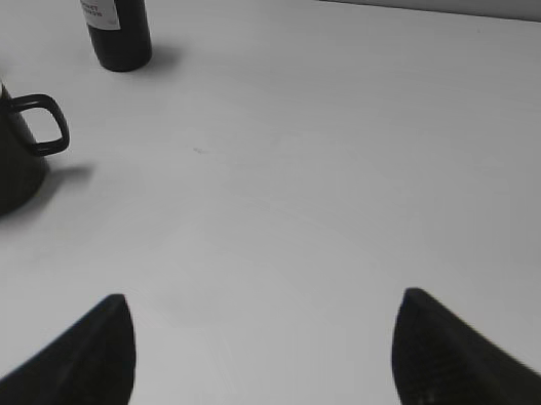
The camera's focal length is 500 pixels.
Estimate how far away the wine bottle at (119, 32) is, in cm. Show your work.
Physical span: about 5.5 cm
Edges: (92, 37), (147, 28)
Span in the image = sqrt((147 - 92)^2 + (37 - 28)^2) = 56 px
Depth = focal length * physical span / span in the image = 500 * 5.5 / 56 = 49.1 cm
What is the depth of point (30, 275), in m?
0.366
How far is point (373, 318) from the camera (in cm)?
34.9
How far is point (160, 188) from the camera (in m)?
0.421
